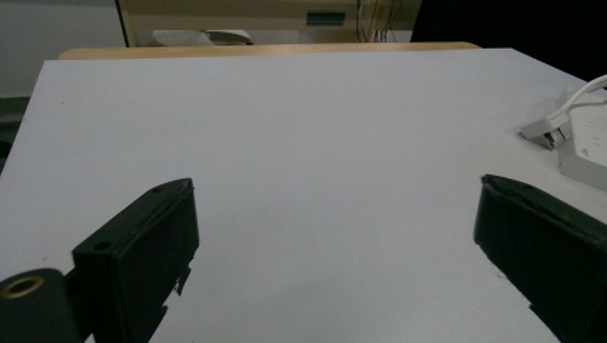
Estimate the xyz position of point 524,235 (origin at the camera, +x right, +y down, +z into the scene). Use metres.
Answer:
(0.055, 0.016, 0.077)

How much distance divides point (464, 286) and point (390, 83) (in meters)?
0.30

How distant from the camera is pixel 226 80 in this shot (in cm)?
36.7

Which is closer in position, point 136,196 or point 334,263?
point 334,263

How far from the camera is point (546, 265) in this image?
71mm

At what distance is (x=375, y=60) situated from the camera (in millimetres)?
486

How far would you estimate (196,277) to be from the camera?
175mm

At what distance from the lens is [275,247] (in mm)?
198

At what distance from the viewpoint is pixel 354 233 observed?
0.705 feet

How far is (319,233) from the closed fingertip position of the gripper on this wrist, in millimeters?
103

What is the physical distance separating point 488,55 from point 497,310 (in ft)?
1.87

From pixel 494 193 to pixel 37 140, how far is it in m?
0.31

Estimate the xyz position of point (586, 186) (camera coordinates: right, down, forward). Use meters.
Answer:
(0.269, 0.014, 0.294)

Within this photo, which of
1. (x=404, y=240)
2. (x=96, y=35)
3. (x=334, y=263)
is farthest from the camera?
(x=96, y=35)

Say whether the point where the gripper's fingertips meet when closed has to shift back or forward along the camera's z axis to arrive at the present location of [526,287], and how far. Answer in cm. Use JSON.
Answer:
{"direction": "back", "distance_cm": 3.6}

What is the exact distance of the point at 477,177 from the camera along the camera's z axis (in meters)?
0.28

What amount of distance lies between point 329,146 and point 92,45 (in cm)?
129.7

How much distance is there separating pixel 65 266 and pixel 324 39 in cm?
175.7

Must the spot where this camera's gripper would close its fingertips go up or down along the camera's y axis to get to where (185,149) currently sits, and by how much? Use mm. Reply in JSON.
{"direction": "up", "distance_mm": 26}

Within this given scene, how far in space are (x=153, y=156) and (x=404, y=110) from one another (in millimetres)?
273

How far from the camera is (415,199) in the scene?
0.819 ft

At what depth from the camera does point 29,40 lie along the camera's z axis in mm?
1078

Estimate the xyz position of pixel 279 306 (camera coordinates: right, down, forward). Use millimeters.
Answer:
(-13, 73, 169)

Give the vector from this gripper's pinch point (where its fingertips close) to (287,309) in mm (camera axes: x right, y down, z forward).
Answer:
(-19, 67, 55)

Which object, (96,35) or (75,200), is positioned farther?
(96,35)

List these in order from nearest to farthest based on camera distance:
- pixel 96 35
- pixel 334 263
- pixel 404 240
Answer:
pixel 334 263, pixel 404 240, pixel 96 35

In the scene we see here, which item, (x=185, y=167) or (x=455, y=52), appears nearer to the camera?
(x=185, y=167)
